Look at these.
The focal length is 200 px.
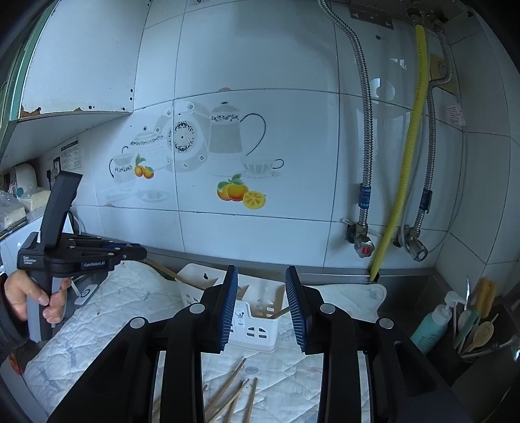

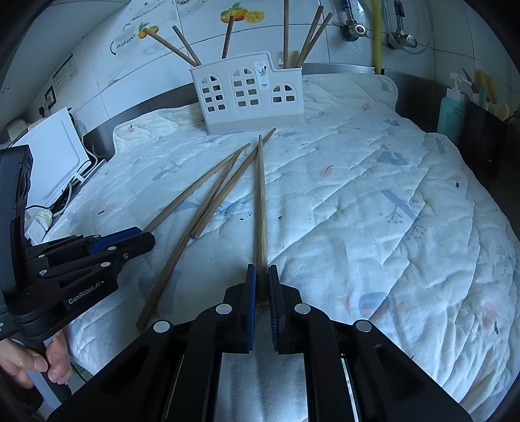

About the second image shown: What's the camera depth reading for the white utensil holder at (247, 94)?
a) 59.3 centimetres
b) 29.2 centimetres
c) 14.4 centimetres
b) 29.2 centimetres
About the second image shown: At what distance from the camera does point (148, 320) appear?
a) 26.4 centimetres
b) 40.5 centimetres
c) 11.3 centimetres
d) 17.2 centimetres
c) 11.3 centimetres
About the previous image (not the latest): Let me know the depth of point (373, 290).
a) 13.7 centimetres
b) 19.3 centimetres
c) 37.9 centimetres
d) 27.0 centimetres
c) 37.9 centimetres
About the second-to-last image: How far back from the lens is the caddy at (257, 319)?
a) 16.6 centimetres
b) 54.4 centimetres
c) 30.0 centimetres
c) 30.0 centimetres
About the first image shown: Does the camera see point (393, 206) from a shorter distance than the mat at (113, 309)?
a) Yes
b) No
a) Yes
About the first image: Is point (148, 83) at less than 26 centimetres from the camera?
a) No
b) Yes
a) No
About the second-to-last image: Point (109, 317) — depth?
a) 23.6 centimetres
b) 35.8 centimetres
b) 35.8 centimetres
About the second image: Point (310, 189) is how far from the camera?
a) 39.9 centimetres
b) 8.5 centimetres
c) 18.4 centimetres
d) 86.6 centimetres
c) 18.4 centimetres
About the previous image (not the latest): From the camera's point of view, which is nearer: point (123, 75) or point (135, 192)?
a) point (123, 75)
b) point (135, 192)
a) point (123, 75)
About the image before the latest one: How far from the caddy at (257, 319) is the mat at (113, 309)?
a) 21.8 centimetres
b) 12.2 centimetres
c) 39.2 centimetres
c) 39.2 centimetres
